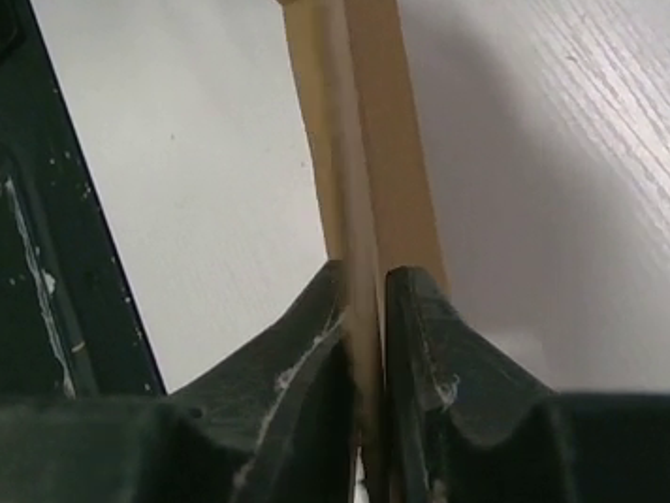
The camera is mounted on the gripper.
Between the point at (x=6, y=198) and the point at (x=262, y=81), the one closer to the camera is the point at (x=262, y=81).
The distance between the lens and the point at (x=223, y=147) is 47 cm.
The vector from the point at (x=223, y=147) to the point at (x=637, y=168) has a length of 25 cm.
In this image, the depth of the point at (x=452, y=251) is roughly 38 cm.
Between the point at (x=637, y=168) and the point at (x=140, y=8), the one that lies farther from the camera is the point at (x=140, y=8).
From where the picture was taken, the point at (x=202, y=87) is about 48 cm away.
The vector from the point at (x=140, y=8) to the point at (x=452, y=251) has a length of 30 cm.
